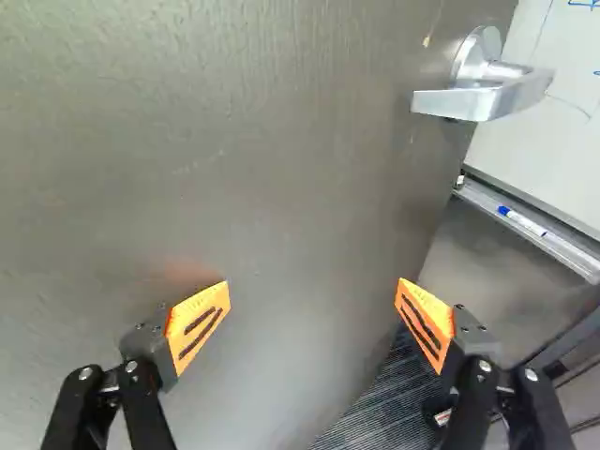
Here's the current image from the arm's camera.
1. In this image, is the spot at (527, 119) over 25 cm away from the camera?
yes
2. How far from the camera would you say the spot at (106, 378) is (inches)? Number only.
4.0
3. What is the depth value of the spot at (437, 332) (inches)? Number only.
5.0
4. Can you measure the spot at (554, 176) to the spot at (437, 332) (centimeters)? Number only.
63.8
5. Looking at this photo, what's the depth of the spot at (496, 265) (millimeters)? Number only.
805
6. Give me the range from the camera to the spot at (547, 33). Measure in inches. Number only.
17.3
